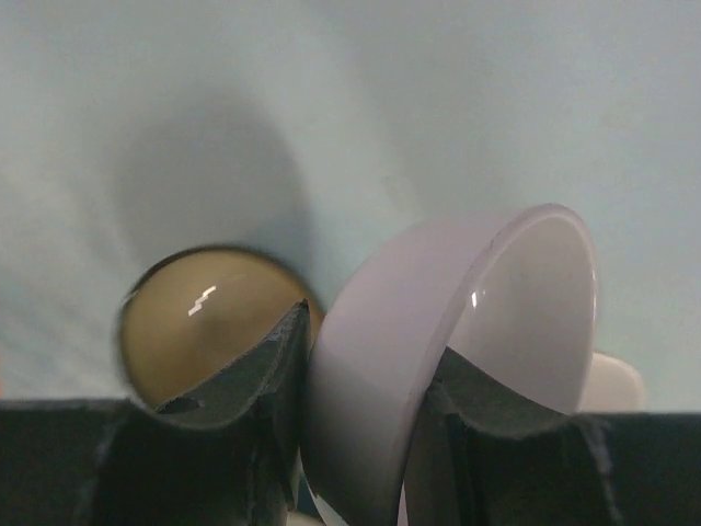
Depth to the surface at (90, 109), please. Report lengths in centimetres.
29.5 centimetres
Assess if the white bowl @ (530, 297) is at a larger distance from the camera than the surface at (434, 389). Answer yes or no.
yes
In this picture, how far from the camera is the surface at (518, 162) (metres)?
0.300 metres
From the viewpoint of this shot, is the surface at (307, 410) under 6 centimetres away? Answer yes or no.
no
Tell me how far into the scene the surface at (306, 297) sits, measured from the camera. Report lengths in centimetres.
26.2 centimetres
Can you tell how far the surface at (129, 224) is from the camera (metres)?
0.314 metres
